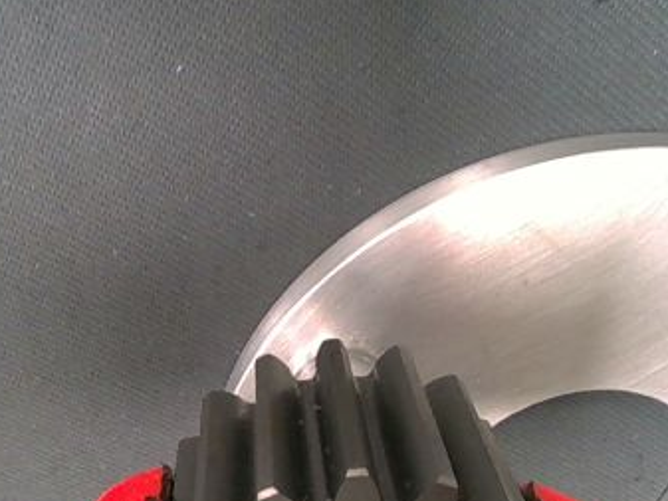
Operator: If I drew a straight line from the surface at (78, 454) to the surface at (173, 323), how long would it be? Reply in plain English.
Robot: My estimate is 0.033 m.
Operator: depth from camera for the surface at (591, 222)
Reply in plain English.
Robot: Estimated at 0.128 m.
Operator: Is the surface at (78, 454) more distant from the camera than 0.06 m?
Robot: Yep.
